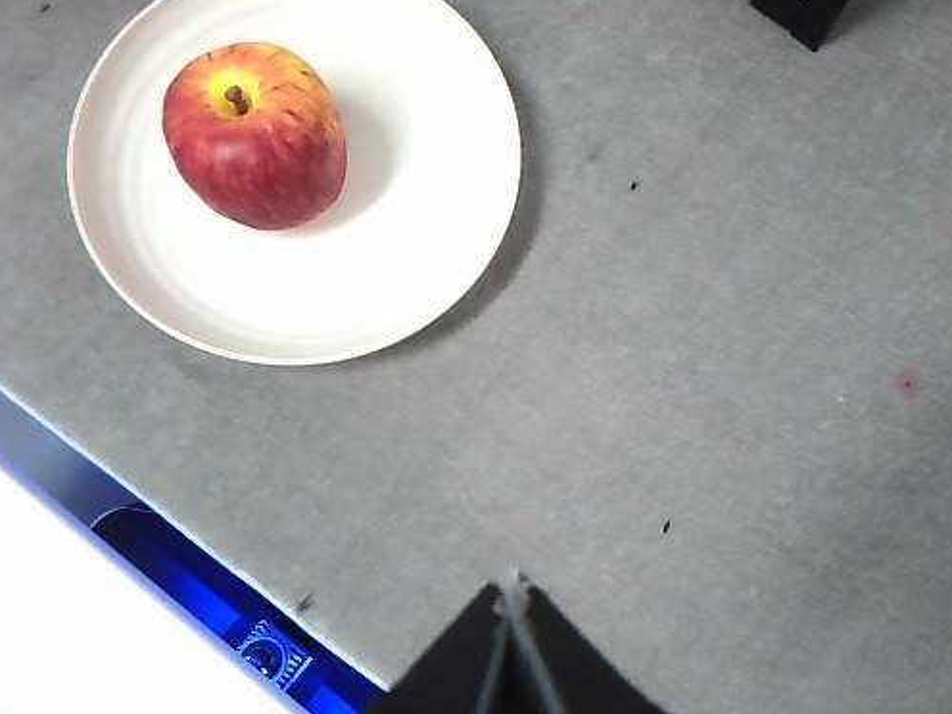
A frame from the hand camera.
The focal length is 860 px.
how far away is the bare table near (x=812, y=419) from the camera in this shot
Approximately 39.8 centimetres.

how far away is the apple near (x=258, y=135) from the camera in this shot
Approximately 34.2 centimetres.

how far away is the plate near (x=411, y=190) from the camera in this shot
Approximately 40.8 centimetres.

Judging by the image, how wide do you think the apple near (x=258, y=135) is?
About 6.9 centimetres across.

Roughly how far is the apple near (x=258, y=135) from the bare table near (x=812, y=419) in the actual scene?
roughly 26.8 centimetres

